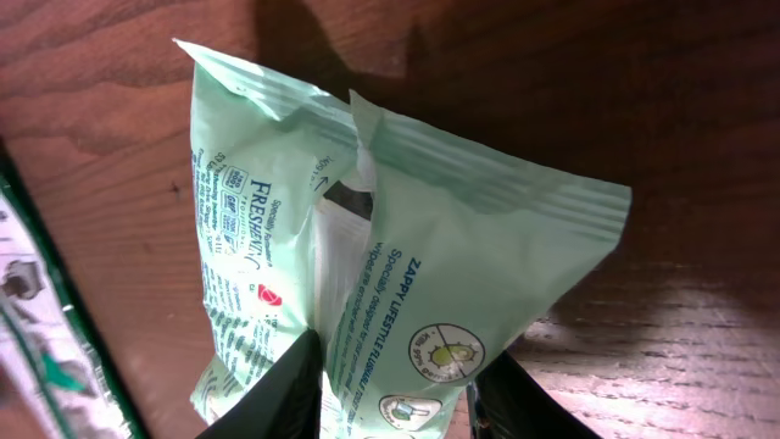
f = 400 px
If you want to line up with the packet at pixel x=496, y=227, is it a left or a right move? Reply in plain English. The packet at pixel x=496, y=227 is positioned to the gripper's right.
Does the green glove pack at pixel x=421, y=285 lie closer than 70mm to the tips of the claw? yes
